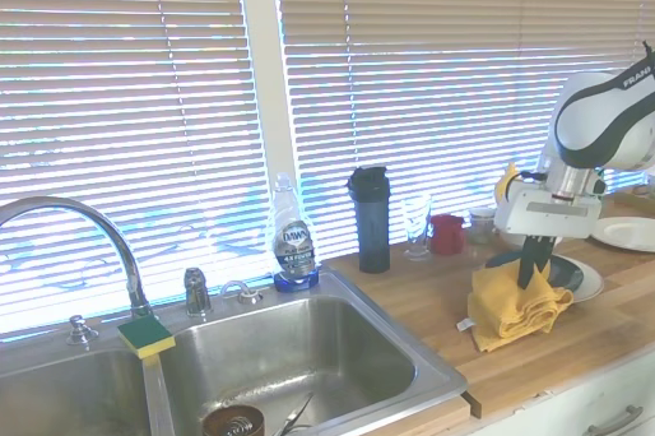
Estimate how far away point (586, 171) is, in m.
0.776
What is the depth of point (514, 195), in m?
0.774
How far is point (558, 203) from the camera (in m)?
0.817
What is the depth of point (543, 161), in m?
0.791
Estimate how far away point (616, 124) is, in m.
0.617
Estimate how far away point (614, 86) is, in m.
0.616
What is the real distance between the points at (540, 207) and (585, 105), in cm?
19.5
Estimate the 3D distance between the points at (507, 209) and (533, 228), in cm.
6.2
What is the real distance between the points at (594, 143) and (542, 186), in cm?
16.7
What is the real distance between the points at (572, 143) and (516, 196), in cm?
13.6
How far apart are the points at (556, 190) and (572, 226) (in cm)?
8.7
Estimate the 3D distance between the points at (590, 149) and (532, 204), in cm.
16.1
